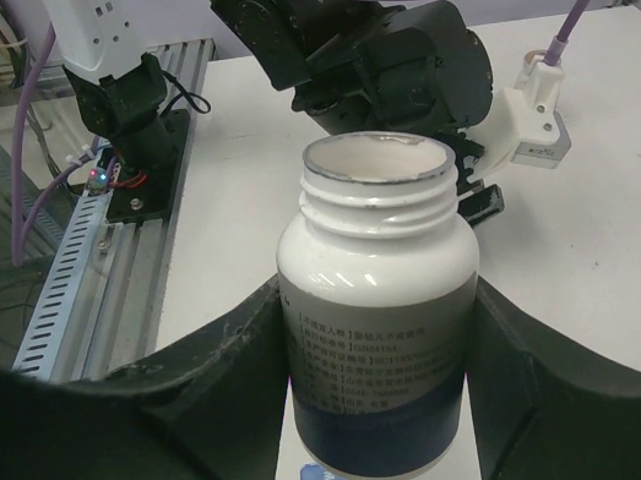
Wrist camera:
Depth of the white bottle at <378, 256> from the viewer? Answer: 10.1 cm.
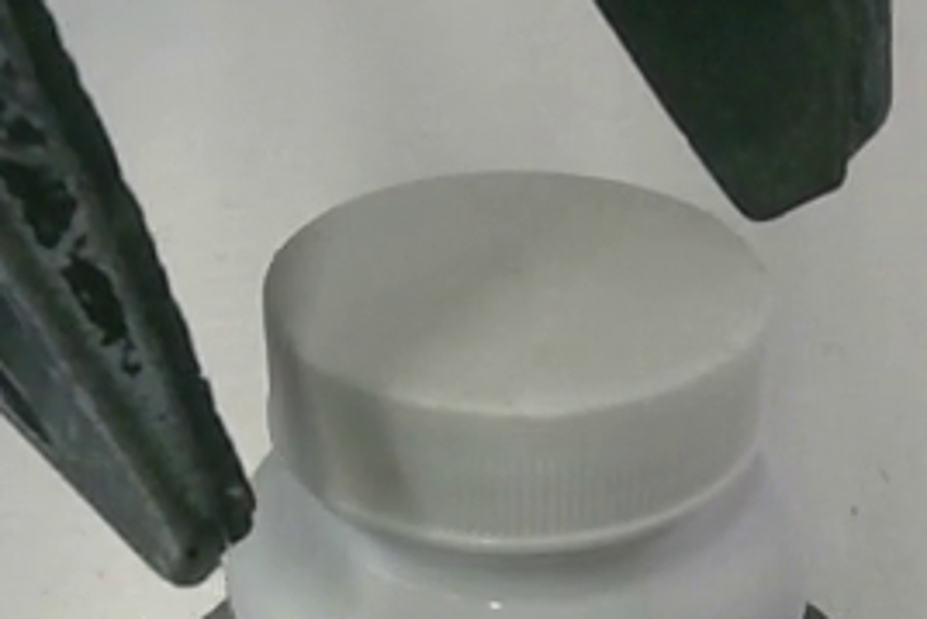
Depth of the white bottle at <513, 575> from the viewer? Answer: 9.7 cm.
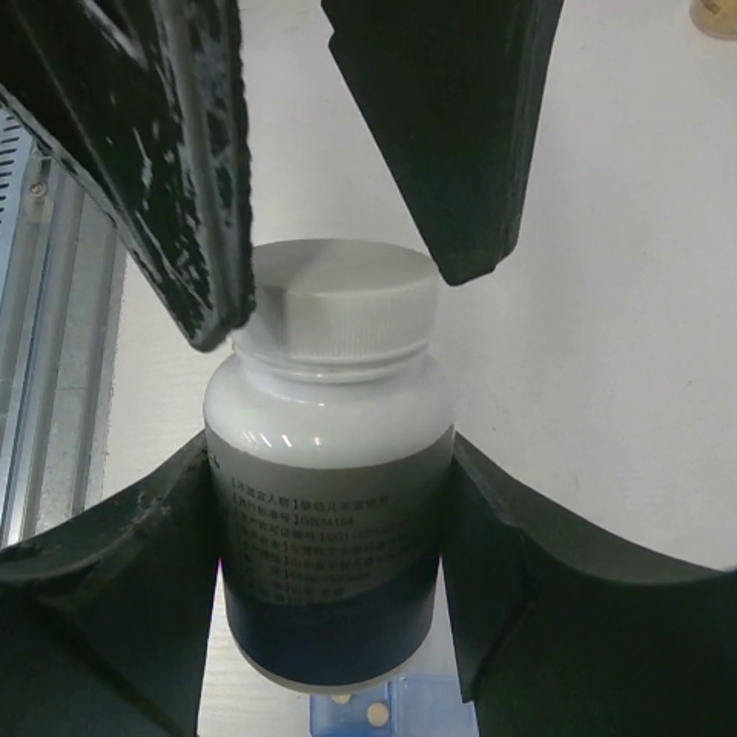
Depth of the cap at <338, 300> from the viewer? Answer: 9.5 cm.
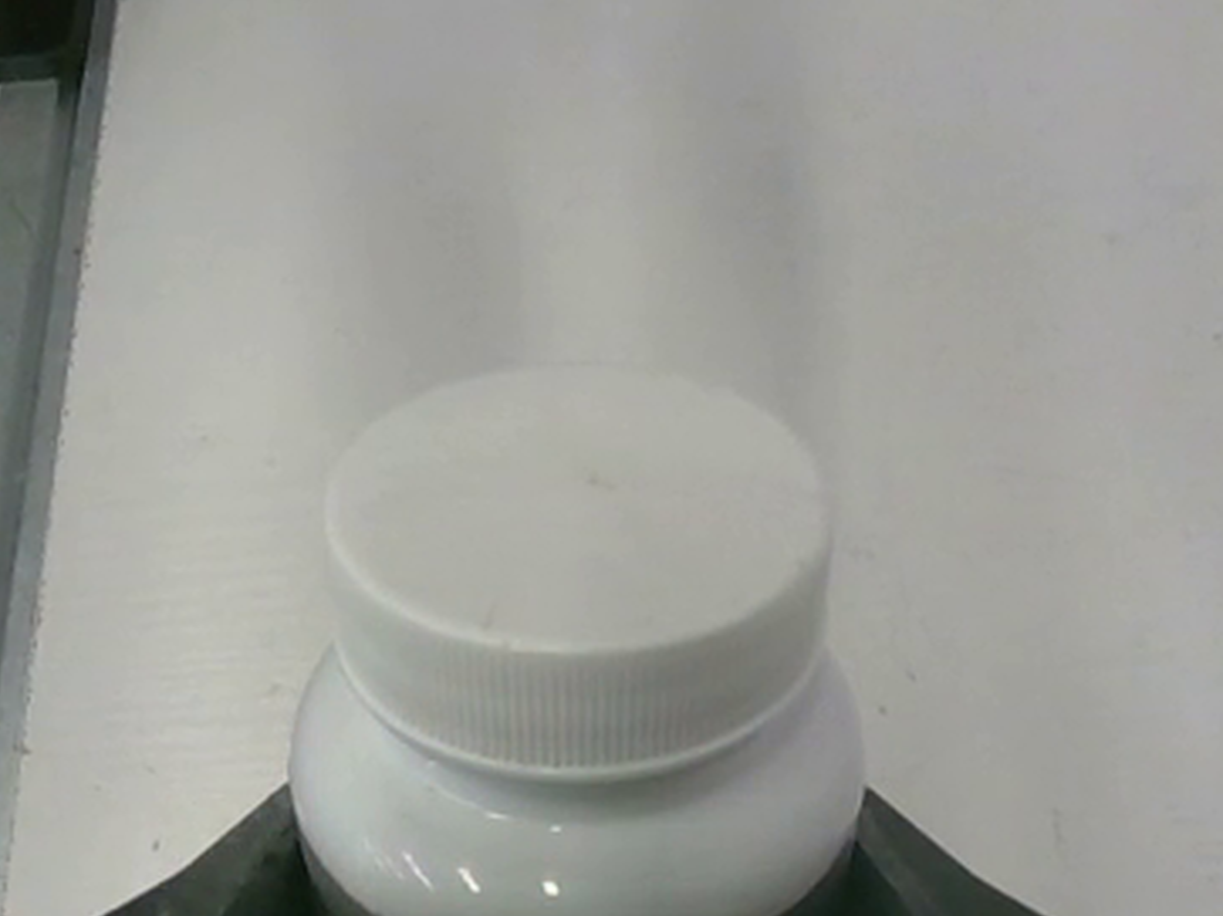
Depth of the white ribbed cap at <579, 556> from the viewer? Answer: 9.5 cm.
